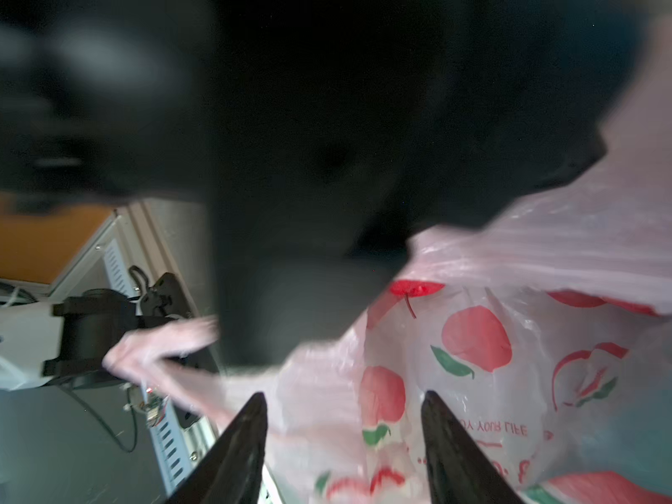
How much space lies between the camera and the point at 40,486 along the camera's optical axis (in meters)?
0.448

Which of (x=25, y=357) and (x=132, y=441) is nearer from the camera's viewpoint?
(x=25, y=357)

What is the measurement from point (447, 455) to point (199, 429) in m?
0.384

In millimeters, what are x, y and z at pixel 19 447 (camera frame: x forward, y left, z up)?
(492, 524, -302)

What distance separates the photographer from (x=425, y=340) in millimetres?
271

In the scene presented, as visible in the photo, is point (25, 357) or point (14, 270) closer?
point (25, 357)

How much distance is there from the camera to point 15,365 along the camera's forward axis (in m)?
0.243

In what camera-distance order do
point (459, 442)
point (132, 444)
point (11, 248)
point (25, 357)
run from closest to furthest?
point (459, 442)
point (25, 357)
point (132, 444)
point (11, 248)

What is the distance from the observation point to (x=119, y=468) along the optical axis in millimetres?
396

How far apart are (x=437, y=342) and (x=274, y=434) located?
0.526ft

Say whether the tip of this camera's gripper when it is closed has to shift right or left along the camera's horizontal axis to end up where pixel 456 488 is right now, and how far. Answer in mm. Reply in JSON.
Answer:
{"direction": "right", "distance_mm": 25}

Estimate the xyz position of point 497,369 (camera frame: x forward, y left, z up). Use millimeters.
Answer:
(238, -138, -93)

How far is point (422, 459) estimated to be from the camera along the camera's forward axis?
238mm

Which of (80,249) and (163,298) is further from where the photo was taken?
(80,249)

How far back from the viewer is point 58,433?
18.19 inches

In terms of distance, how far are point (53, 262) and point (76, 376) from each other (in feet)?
1.396

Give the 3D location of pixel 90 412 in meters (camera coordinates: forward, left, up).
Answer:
(0.445, 0.371, -0.226)

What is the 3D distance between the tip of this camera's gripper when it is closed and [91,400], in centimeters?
54.5

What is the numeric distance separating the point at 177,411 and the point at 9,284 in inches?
17.41

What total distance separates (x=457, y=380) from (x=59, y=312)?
0.375 m

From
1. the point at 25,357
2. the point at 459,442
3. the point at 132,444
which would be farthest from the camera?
the point at 132,444

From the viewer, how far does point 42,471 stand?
1.491 ft

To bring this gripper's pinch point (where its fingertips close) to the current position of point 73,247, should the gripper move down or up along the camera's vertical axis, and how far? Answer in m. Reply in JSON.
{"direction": "up", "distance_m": 0.058}

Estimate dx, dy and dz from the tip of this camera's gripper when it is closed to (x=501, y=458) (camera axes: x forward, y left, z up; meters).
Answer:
(0.112, -0.119, -0.094)

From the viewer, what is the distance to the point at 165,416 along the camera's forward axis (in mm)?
386

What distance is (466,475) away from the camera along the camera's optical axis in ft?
0.203

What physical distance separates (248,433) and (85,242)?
67.9cm
